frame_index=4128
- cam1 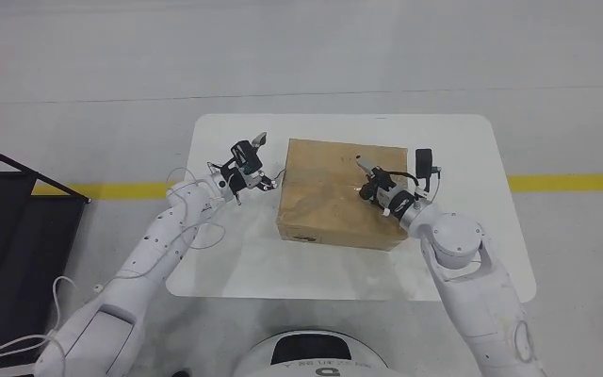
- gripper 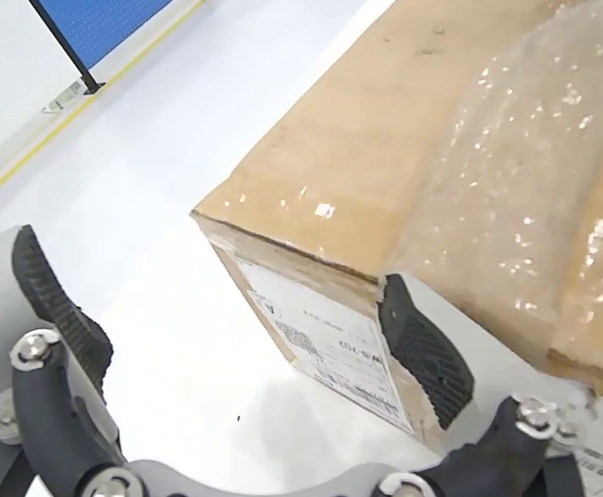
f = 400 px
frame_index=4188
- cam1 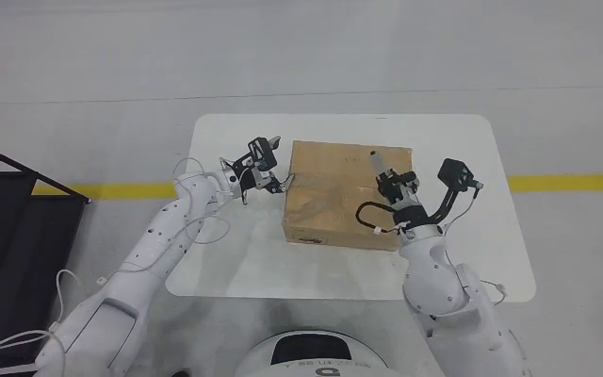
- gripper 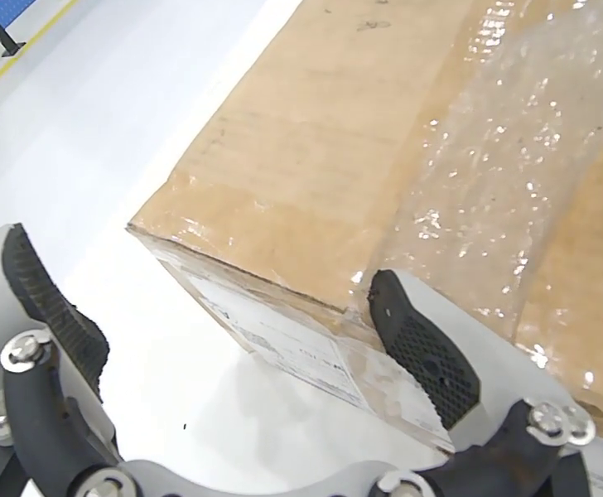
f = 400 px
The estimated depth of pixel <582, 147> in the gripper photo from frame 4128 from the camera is 0.14 m.
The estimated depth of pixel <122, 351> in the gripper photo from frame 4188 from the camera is 0.30 m.
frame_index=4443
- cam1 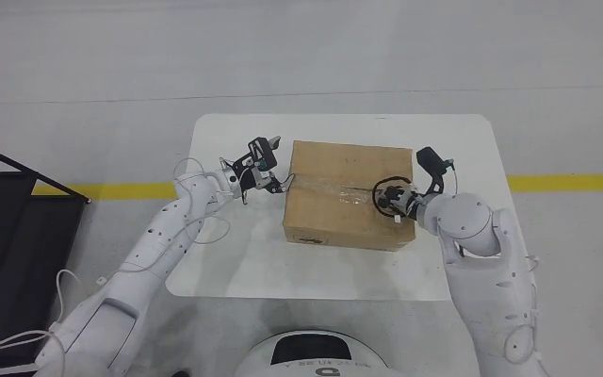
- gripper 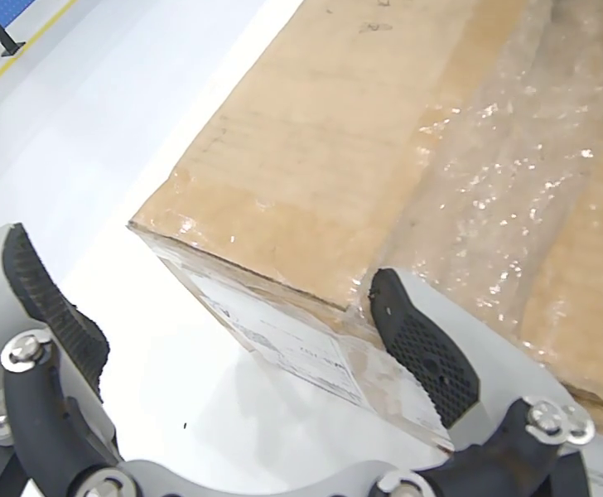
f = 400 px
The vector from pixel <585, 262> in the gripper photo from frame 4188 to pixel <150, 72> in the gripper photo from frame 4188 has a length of 2.02 m.
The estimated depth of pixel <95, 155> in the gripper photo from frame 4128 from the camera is 2.03 m.
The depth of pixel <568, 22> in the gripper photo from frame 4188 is 0.16 m.
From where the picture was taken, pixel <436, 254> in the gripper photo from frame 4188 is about 0.12 m away.
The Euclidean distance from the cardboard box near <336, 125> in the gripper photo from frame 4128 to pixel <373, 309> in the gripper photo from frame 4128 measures 0.09 m.
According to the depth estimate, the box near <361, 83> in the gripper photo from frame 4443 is 0.15 m from the camera.
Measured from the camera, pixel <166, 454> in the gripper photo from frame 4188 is 0.25 m away.
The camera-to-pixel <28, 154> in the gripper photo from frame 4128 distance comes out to 2.33 m.
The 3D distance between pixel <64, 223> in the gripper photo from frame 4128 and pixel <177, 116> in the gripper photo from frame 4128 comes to 0.80 m.
